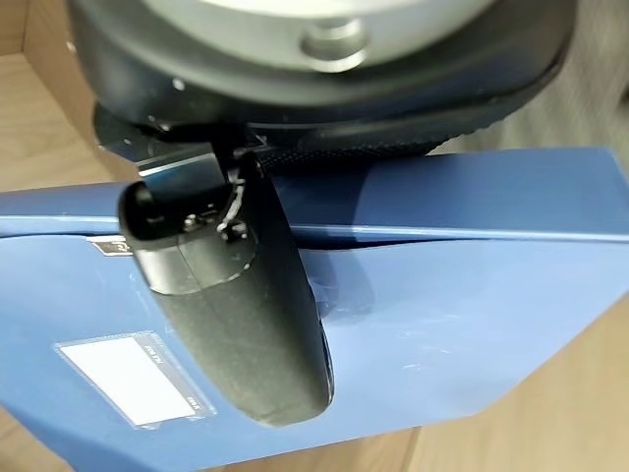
the surface at 43,277 z-depth: 11.1 centimeters
the surface at 201,248 or the surface at 479,265 in front: the surface at 201,248
camera-to-surface at 454,224 distance: 8.7 centimeters
point-to-point distance the surface at 479,265–the surface at 201,248: 8.3 centimeters
the surface at 512,380 camera depth: 14.9 centimeters
more distant of the surface at 193,338 / the surface at 592,453: the surface at 592,453
the surface at 512,380 distance from the surface at 43,277: 21.0 centimeters
